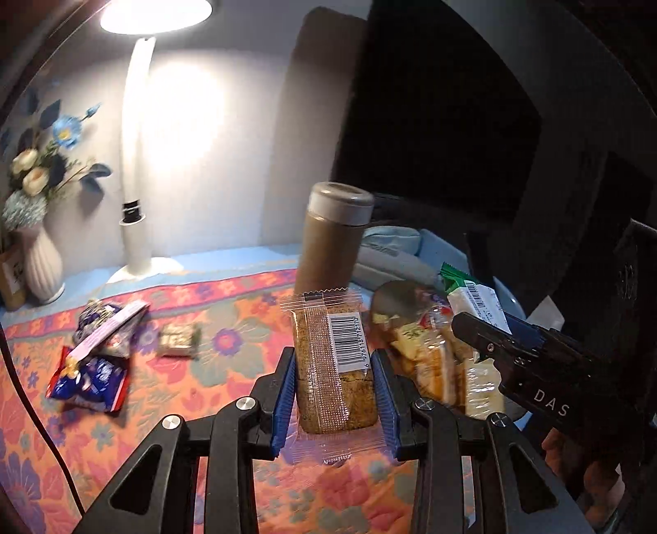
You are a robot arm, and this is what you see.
The depth of the brown thermos located at (330,242) is 266 millimetres.
The depth of the point at (271,503) is 164 millimetres.
The depth of the point at (361,349) is 114 millimetres.
